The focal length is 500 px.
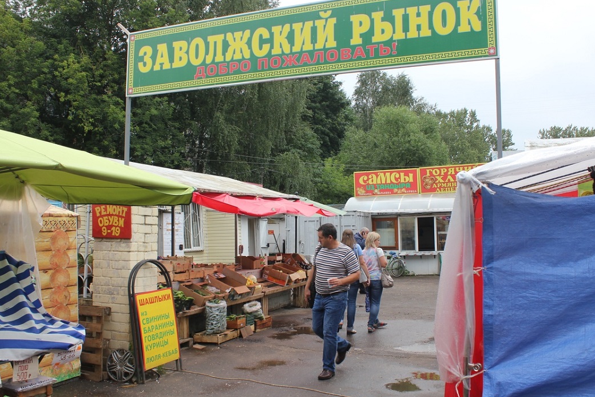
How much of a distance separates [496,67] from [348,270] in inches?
116

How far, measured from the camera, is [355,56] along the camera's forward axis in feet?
21.4

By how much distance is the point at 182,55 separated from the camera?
7.43 metres

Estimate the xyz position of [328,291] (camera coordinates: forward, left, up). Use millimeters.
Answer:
(6021, -371, -1126)

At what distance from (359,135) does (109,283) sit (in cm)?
3122

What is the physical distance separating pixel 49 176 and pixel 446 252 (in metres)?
3.39

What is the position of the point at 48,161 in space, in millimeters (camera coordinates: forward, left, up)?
(3004, 1496, 224)

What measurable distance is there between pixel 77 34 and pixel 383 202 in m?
14.4

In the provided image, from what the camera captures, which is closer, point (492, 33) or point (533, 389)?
point (533, 389)

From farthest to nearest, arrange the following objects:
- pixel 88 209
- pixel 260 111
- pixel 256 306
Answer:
1. pixel 260 111
2. pixel 88 209
3. pixel 256 306

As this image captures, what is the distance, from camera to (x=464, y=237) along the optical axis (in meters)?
3.18

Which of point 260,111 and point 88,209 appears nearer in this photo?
point 88,209

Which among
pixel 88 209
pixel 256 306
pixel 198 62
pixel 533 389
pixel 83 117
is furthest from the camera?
pixel 83 117

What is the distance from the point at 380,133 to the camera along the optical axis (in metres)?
35.3

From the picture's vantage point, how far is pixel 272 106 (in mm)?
24017

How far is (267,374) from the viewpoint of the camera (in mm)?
6345

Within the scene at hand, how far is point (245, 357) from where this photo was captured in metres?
7.23

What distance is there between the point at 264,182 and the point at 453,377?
78.1 feet

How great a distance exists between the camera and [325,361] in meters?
6.16

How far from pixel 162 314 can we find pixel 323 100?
34320mm

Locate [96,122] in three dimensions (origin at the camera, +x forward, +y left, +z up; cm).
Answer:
(1948, 782, 294)

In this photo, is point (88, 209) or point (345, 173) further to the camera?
point (345, 173)

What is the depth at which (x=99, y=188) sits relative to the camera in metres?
4.55
